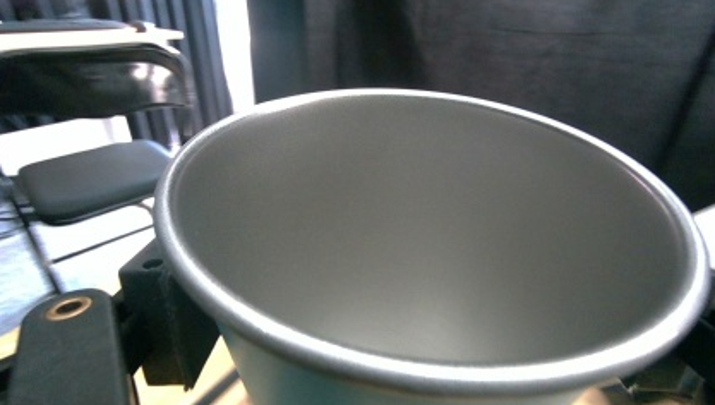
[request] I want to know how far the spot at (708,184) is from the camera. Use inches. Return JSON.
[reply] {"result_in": 30.6}
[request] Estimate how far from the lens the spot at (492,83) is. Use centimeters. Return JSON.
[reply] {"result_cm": 110.5}
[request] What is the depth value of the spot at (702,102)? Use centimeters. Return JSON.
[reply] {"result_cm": 76.0}
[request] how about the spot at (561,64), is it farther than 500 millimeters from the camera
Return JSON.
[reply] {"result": true}
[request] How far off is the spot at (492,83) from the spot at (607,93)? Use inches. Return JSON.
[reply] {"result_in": 12.2}
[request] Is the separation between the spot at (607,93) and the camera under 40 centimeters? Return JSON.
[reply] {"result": false}
